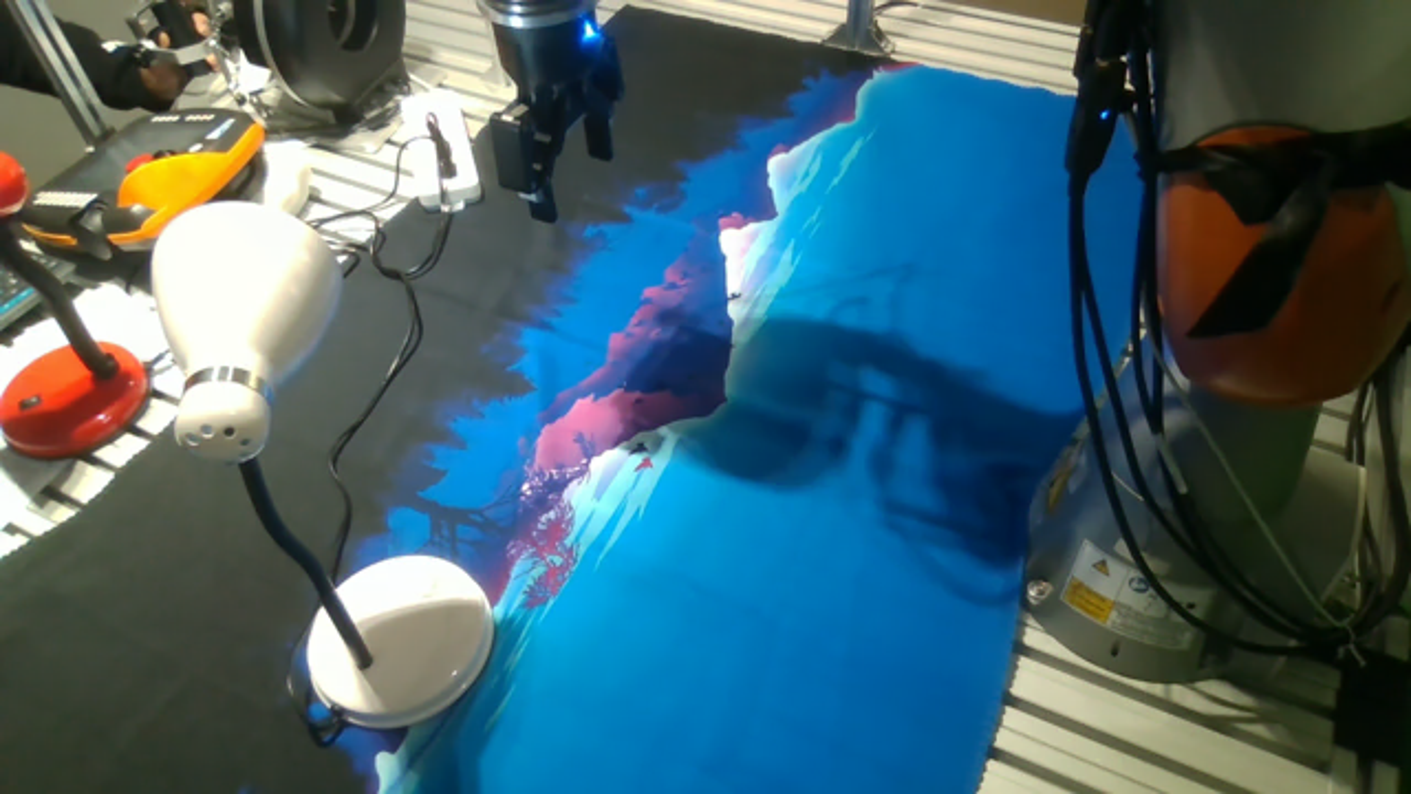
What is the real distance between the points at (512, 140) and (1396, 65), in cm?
52.2
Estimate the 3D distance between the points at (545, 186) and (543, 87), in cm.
7.4
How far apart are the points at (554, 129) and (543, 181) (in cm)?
4.0
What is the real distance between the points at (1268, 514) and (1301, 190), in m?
0.265
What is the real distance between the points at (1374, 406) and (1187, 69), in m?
0.188
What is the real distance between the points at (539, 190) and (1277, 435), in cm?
52.1
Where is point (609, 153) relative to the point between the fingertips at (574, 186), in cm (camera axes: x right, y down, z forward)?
2.7, -3.1, 1.6
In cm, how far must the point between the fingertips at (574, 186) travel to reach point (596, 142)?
4.5
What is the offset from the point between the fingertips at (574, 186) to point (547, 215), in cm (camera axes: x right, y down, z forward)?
-1.6, 3.0, -3.6
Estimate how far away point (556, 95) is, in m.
0.746
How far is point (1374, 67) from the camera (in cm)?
43.4
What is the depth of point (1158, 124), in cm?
51.0
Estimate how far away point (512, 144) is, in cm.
72.6
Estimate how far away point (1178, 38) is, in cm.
48.1
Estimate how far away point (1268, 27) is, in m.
0.444
